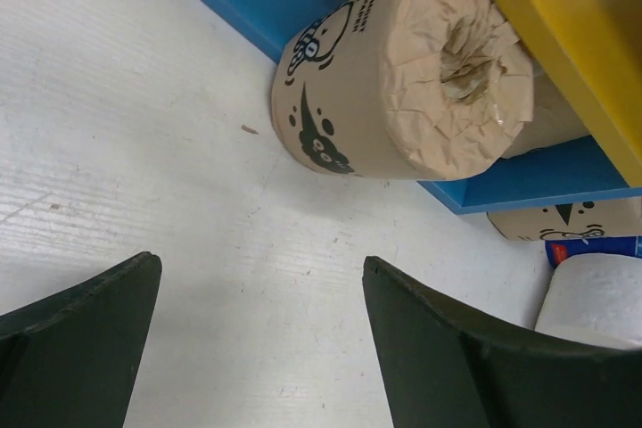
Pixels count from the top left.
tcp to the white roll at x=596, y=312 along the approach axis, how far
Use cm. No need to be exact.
8
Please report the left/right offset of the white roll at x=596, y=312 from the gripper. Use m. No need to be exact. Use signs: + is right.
0.31
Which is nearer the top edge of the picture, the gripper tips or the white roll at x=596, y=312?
the gripper tips
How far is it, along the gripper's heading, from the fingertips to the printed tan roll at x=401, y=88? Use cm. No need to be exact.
7
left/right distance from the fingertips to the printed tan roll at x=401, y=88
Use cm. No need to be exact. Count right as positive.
6
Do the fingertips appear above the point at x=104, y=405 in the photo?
yes
